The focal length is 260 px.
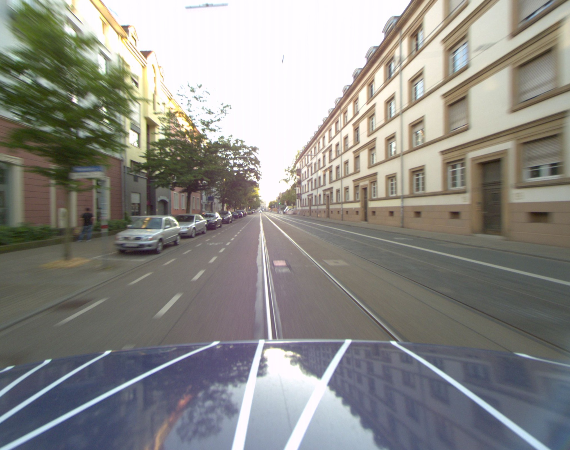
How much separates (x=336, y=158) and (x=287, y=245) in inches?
1069

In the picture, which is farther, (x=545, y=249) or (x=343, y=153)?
(x=343, y=153)

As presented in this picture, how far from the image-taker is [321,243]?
12812mm

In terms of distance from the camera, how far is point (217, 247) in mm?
11641

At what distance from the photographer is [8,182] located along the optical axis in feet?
31.9

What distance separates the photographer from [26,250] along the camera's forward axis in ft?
30.0

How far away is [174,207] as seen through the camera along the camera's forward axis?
29794mm

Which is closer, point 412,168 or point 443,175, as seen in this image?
point 443,175

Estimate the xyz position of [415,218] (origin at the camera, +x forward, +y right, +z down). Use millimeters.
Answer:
(18658, 8880, -505)

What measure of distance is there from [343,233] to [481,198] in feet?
24.4

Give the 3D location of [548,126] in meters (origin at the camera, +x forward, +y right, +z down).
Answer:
(10.18, 9.57, -3.63)

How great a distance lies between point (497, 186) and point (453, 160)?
2.93m

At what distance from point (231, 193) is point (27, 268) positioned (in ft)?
117

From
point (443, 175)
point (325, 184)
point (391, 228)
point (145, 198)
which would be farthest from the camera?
point (325, 184)

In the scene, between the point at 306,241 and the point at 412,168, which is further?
the point at 412,168

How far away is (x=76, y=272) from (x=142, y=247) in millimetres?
2129

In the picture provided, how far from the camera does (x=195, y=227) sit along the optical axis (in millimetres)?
15017

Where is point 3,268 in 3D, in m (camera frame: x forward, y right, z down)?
(6.85, -8.29, 1.31)

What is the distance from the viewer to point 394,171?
21065 mm

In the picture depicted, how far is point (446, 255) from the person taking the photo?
9.49 metres

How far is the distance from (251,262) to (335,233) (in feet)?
35.9

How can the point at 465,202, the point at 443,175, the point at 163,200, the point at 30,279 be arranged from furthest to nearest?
1. the point at 163,200
2. the point at 443,175
3. the point at 465,202
4. the point at 30,279

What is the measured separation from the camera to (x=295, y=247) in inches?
448
